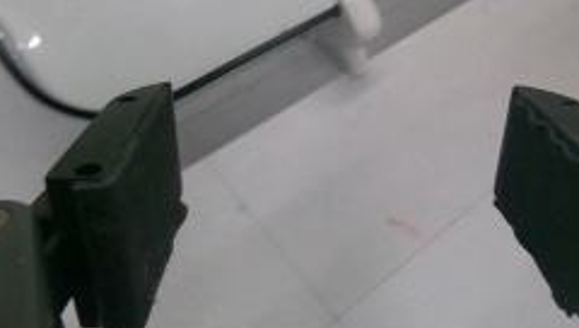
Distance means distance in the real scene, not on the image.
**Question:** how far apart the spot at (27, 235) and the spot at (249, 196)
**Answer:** Looks like 11.6 cm.

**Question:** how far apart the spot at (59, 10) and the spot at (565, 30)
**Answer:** Looks like 21.9 cm.

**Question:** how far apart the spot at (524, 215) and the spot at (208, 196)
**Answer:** Looks like 11.3 cm.

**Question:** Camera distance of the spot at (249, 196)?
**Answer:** Roughly 18.7 cm from the viewpoint.

